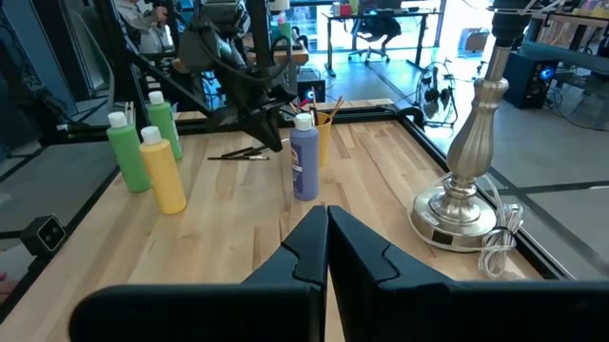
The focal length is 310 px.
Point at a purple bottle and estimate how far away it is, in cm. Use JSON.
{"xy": [305, 133], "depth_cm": 52.8}
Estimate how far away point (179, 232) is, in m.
0.53
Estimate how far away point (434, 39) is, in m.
4.30
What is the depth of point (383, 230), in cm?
51.6
